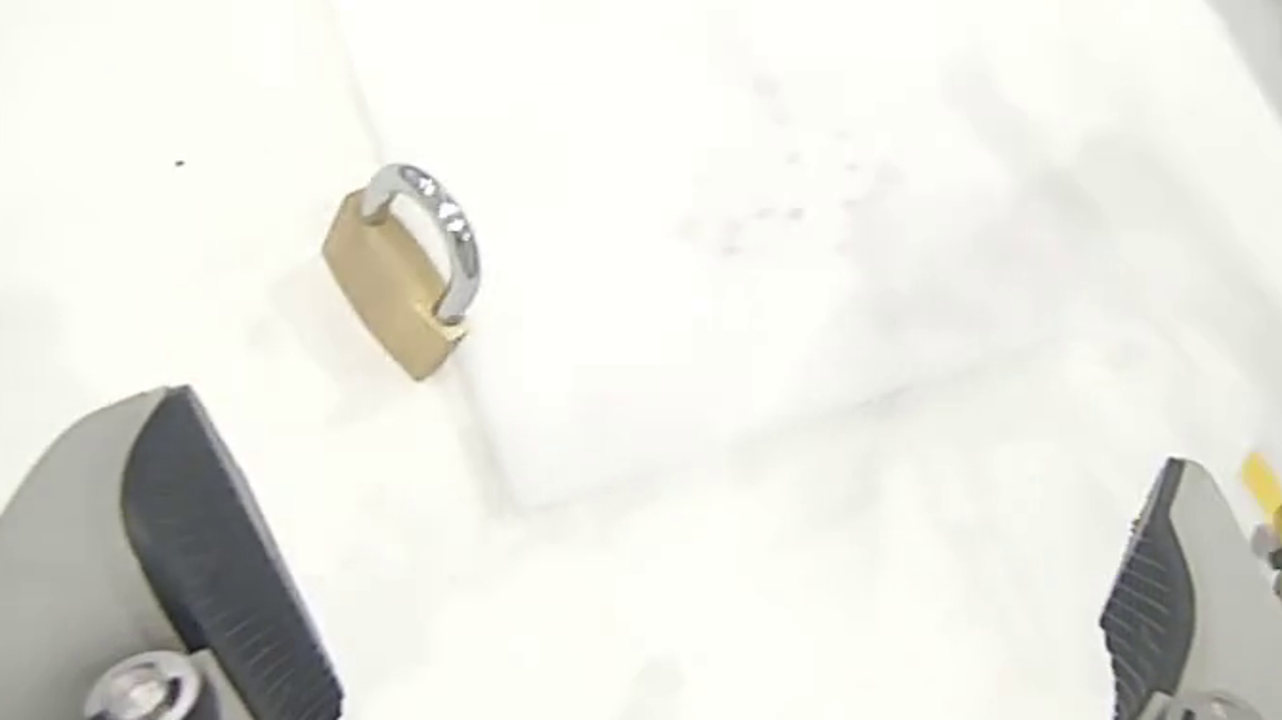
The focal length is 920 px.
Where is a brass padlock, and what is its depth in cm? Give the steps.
Location: (409, 306)
Edge pixels: (350, 195), (465, 326)
Size in pixels = √((465 − 350)² + (326 − 195)²) = 174 px
Physical size ≈ 4.3 cm
Depth = focal length × physical size / size in pixels = 920 × 4.3 / 174 = 22.7 cm
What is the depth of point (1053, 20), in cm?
48.9
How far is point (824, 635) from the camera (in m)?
0.301
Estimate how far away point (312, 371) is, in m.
0.238
